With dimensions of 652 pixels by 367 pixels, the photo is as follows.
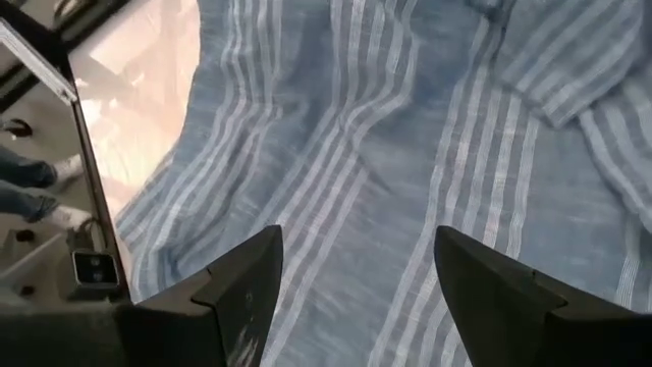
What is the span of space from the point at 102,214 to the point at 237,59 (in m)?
0.265

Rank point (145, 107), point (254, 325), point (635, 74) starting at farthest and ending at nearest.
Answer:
1. point (145, 107)
2. point (635, 74)
3. point (254, 325)

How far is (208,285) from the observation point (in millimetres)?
64

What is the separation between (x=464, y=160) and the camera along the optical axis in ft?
0.923

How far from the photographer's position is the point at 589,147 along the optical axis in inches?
9.75

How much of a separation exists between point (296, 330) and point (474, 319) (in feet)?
0.750

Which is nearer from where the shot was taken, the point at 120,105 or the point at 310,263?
the point at 310,263

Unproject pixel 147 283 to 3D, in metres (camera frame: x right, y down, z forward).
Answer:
(-0.196, 0.106, 0.353)

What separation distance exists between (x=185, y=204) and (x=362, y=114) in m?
0.214

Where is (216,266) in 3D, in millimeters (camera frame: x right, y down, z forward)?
(-25, 18, 73)

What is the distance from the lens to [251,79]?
1.080 ft

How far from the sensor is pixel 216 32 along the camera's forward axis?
0.326 m

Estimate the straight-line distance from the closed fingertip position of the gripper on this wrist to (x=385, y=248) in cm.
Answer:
17.6

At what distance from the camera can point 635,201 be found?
226 millimetres

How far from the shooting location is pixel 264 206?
326 millimetres

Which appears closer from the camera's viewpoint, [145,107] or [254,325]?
[254,325]

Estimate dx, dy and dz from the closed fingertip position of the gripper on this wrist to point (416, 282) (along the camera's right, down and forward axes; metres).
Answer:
(0.060, 0.059, 0.153)

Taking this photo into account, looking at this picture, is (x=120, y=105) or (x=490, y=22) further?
(x=120, y=105)

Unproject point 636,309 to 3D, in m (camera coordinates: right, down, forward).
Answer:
(0.199, 0.080, 0.210)

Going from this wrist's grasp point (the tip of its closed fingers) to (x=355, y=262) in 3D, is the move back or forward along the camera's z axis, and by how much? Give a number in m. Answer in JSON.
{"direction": "forward", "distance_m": 0.174}

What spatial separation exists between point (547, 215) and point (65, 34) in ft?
2.405

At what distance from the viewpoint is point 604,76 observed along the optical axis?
24.0 centimetres

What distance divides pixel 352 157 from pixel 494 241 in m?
0.139

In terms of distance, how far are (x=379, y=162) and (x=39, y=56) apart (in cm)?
55.7

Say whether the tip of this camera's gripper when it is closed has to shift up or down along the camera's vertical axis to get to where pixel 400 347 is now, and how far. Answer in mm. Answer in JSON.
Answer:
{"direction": "down", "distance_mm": 105}

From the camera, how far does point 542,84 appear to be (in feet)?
0.861

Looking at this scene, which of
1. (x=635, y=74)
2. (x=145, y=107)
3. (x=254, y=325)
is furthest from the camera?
(x=145, y=107)
